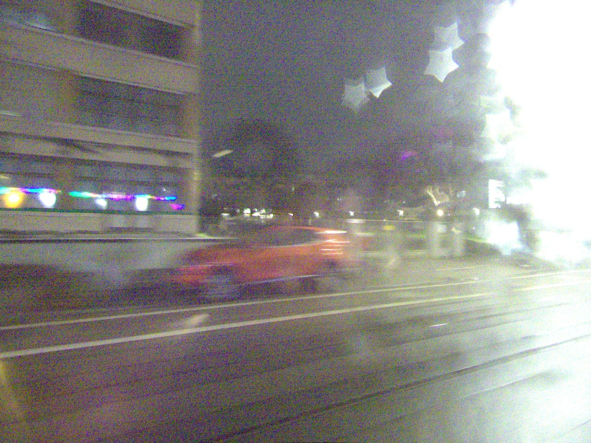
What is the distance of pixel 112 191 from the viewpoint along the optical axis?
66.3 ft

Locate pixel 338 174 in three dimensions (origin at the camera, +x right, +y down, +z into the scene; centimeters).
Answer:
(426, -438, 3543)

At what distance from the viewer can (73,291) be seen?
7630 mm

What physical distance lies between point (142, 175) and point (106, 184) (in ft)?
6.04

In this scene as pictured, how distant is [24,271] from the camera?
290 inches

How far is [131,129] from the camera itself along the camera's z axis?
20.1 meters

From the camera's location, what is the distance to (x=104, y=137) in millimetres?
19608

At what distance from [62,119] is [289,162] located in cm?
2776

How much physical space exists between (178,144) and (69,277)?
14.3 m

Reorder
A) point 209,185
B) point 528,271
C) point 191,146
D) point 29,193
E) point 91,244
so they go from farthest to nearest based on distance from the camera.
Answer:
point 209,185, point 191,146, point 29,193, point 528,271, point 91,244

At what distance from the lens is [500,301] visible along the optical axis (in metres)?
7.42

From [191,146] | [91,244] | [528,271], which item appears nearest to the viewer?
[91,244]

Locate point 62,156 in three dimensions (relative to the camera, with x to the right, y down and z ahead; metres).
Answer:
(-11.45, -3.07, 18.82)

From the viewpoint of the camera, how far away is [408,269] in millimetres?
13249

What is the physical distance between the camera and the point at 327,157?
116 feet

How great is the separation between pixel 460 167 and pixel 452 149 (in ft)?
4.82

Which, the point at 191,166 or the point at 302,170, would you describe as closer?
the point at 191,166

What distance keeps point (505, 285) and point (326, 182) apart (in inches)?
1080

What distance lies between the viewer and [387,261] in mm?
15443

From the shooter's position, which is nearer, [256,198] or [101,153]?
[101,153]

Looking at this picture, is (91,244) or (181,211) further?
(181,211)

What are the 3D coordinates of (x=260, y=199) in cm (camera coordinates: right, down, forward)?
(-424, -267, 4603)

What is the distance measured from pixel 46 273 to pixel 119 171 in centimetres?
1396
